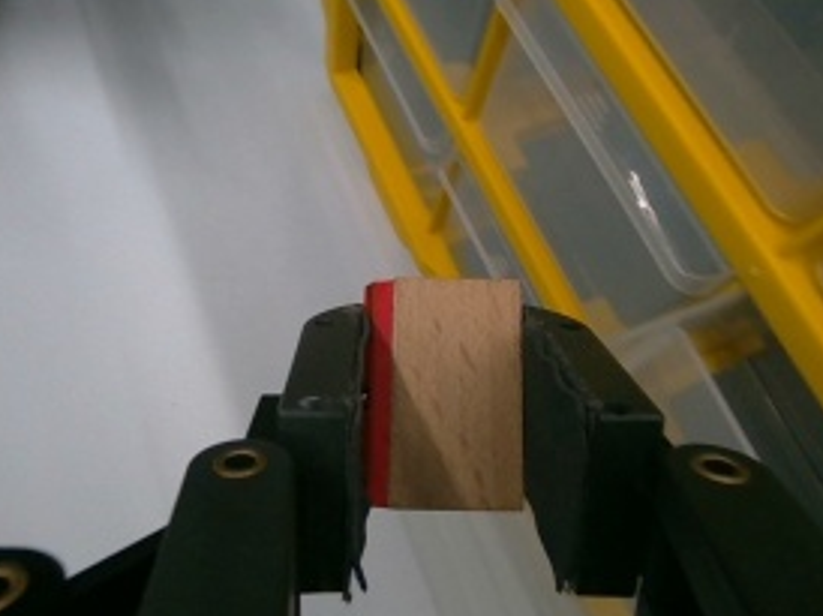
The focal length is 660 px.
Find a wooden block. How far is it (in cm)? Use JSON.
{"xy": [443, 356], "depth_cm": 8.3}
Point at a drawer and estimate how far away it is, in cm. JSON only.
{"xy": [563, 181], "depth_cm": 22.9}
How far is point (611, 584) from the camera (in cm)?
7.3
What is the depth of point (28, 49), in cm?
41.9
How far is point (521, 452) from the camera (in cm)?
8.0
